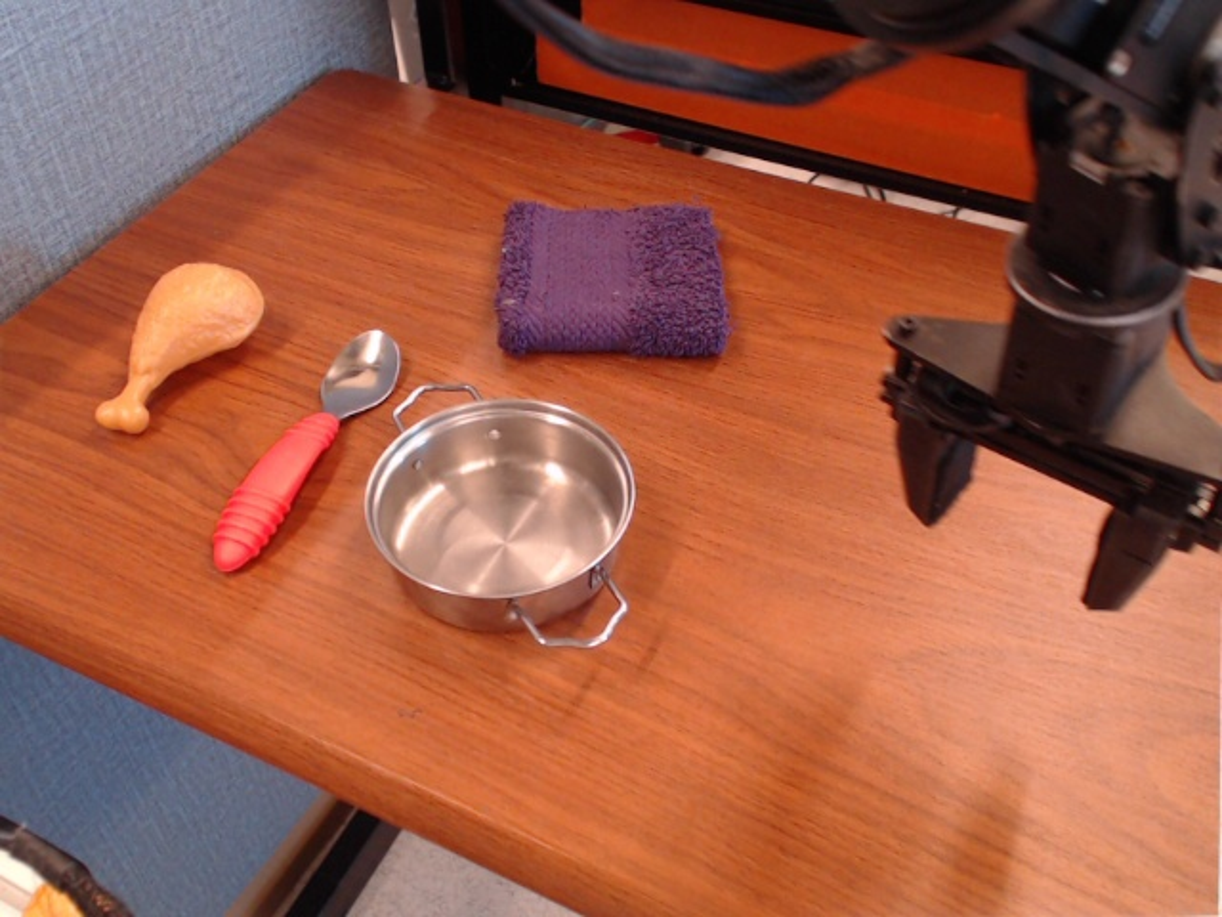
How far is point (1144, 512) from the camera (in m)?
0.297
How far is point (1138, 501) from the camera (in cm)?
30.3
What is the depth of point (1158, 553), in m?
0.303
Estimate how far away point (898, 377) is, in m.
0.341
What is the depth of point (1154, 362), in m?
0.310
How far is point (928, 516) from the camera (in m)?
0.359
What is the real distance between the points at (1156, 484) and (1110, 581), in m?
0.036
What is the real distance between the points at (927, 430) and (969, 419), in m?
0.012
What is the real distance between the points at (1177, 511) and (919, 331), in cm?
8.2
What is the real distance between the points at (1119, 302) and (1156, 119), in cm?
4.0
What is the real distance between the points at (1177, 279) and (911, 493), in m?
0.111
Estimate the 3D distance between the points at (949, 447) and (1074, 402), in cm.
5.3
